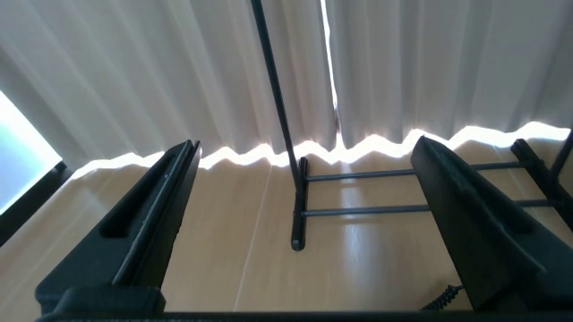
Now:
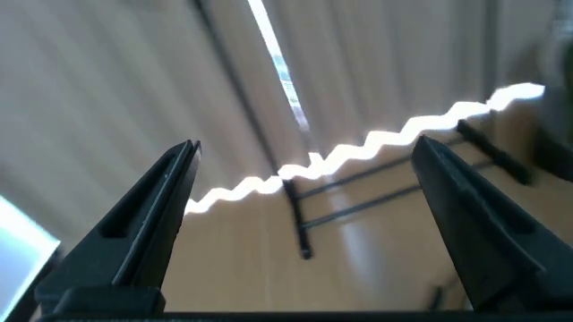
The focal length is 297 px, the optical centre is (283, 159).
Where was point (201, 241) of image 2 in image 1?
[196, 197]
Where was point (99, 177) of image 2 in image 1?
[109, 104]
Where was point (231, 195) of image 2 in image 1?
[239, 159]
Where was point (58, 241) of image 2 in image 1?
[60, 158]
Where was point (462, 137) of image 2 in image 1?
[518, 161]
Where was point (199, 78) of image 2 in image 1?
[229, 18]
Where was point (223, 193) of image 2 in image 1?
[231, 154]
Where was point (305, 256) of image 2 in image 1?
[296, 247]
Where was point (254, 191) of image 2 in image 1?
[264, 159]
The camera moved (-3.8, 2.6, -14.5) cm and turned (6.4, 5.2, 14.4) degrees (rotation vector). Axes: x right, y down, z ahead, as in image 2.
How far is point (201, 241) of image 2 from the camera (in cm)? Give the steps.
Same point in image 1: (196, 197)
Lens distortion: small
With the camera's turn undone = (196, 197) rotated by (-6.4, -5.2, -14.4) degrees = (181, 258)
Parallax in x = 181 - 201 = -20 px
Pixels from centre = 181 - 283 = -102 px
Depth = (focal length * move right - pixels from centre * move ahead) / parallax = (297 * (-3.8) - (-102) * (-14.5)) / (-20) = (-1128.6 - 1479) / (-20) = -2607.6 / (-20) = 130.4 cm
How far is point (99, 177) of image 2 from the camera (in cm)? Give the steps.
Same point in image 1: (109, 104)
Lens distortion: small
With the camera's turn undone = (109, 104) rotated by (-6.4, -5.2, -14.4) degrees = (67, 186)
Parallax in x = 67 - 99 = -32 px
Pixels from centre = 67 - 283 = -216 px
Depth = (focal length * move right - pixels from centre * move ahead) / parallax = (297 * (-3.8) - (-216) * (-14.5)) / (-32) = (-1128.6 - 3132) / (-32) = -4260.6 / (-32) = 133.1 cm
